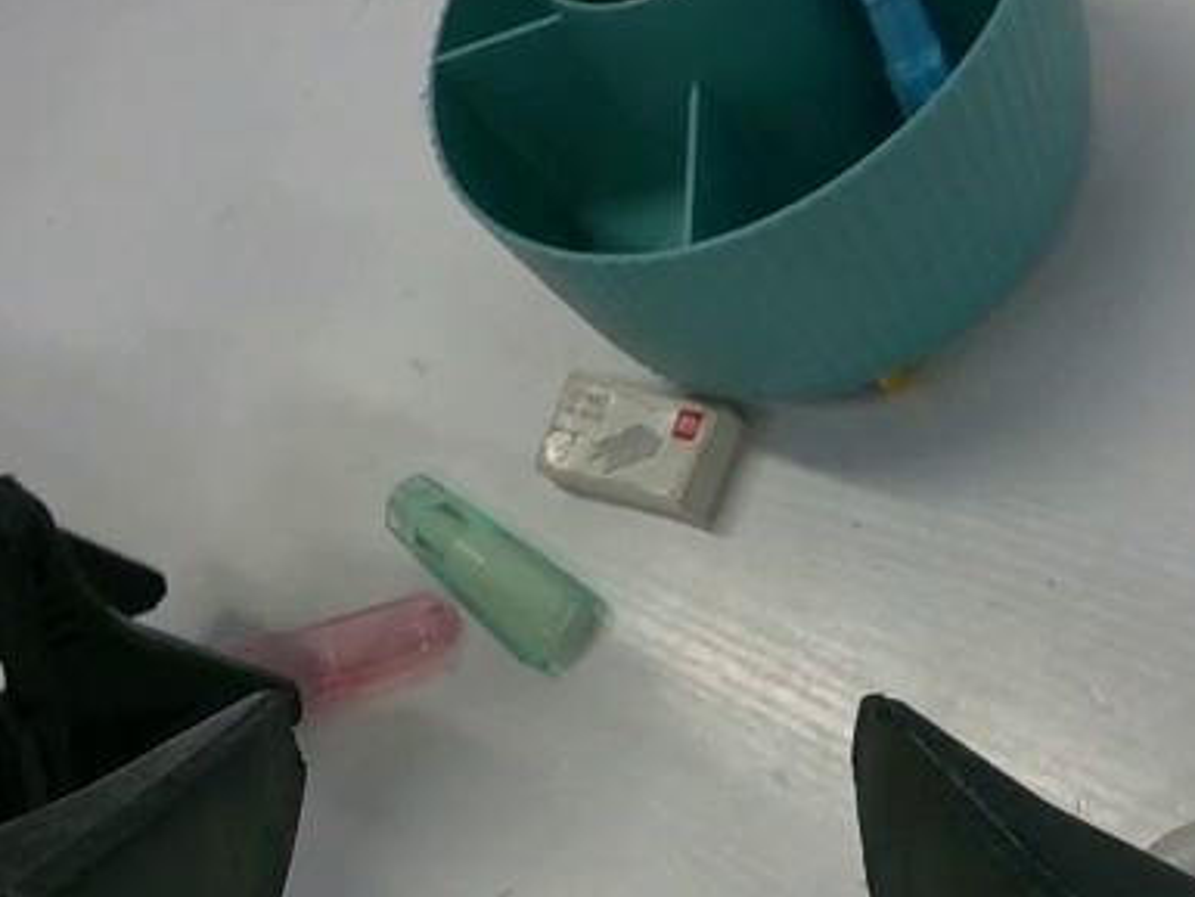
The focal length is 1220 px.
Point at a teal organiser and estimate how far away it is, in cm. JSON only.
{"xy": [904, 240], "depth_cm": 25.0}
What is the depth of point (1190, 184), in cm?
29.7
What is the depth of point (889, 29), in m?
0.245
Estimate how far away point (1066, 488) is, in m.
0.288
